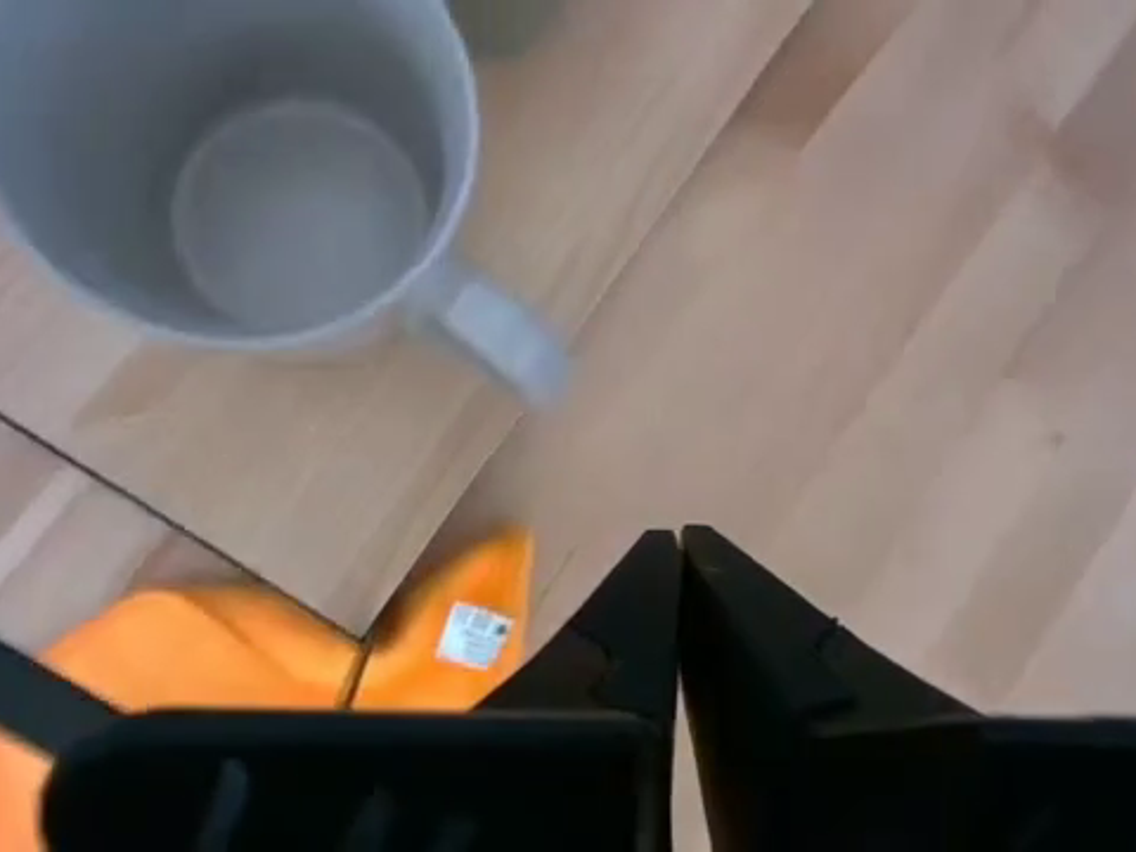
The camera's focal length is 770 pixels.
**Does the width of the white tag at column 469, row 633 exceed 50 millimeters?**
no

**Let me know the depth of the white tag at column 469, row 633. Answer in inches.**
It's about 10.9 inches away.

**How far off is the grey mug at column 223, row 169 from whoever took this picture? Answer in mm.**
That's 250 millimeters.

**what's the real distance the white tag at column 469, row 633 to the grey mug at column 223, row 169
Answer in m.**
Around 0.178 meters.

